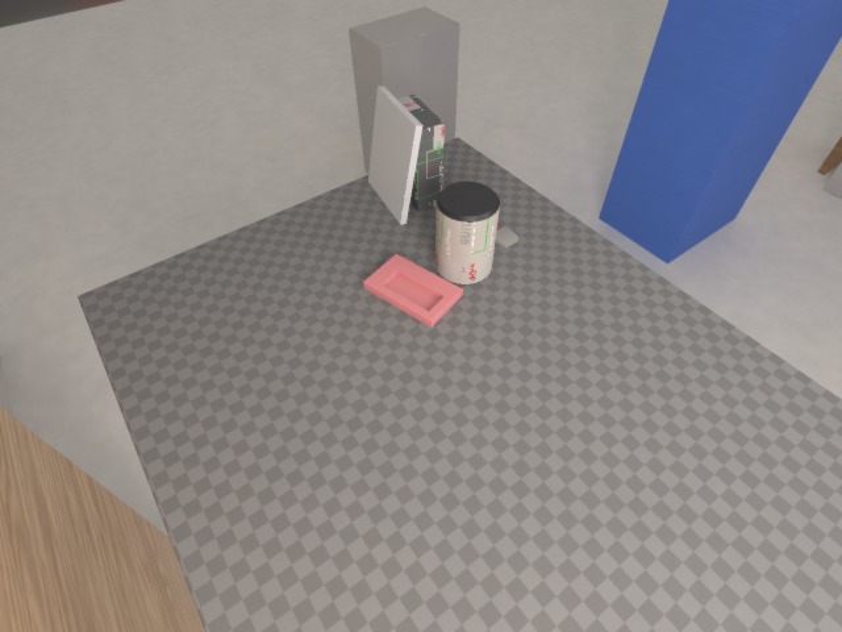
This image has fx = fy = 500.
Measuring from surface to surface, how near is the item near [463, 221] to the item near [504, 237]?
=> 3 cm
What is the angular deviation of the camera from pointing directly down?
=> 40 degrees
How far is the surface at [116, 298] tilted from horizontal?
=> 0 degrees
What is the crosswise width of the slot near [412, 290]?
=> 3 cm
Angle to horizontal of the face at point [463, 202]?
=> 0 degrees
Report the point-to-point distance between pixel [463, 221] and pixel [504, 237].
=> 14 cm
